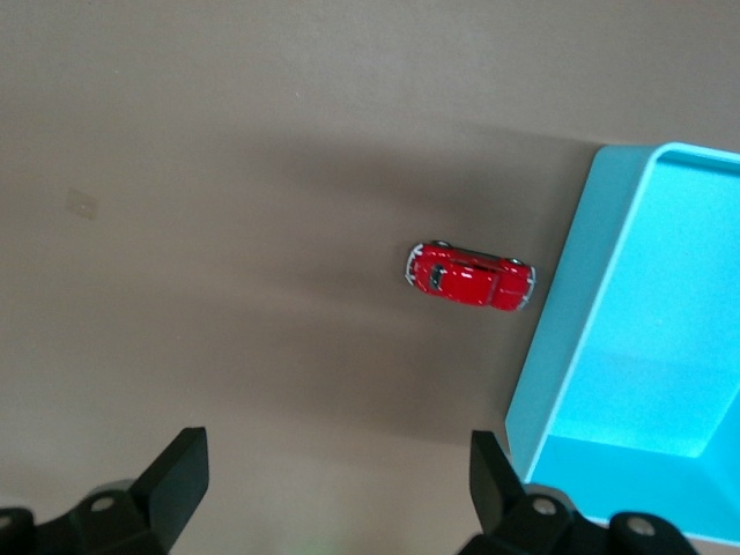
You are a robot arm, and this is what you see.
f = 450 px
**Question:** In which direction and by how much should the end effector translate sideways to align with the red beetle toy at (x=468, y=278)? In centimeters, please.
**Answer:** 9.5 cm right

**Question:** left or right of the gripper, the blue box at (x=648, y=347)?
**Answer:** right

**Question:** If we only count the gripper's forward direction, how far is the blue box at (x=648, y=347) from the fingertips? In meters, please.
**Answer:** ~0.271 m

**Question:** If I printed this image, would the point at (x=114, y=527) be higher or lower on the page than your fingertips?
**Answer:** lower

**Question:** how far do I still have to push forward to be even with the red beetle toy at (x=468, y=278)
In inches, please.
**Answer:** ~8.9 in

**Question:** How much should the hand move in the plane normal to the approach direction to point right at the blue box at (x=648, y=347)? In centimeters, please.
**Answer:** 28.6 cm right, 4.0 cm down

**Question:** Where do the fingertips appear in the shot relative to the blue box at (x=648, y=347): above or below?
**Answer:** below

